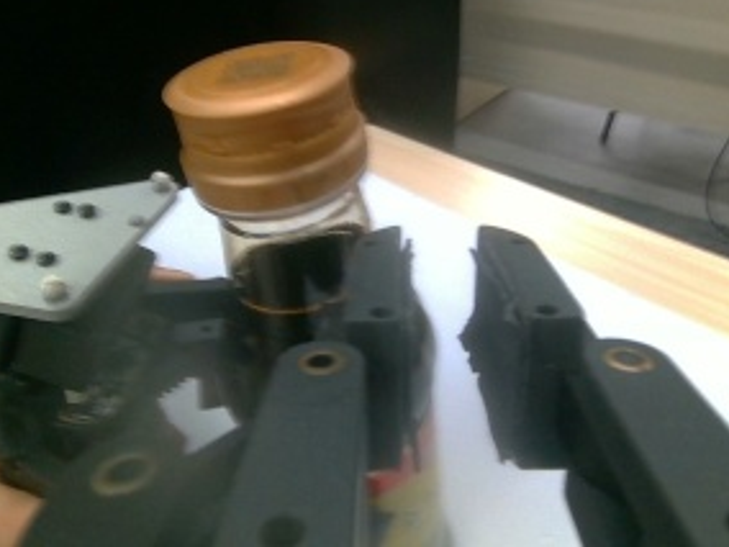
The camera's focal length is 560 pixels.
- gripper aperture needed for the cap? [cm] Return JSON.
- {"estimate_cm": 3.7}
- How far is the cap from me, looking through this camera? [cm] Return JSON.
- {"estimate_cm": 10.5}
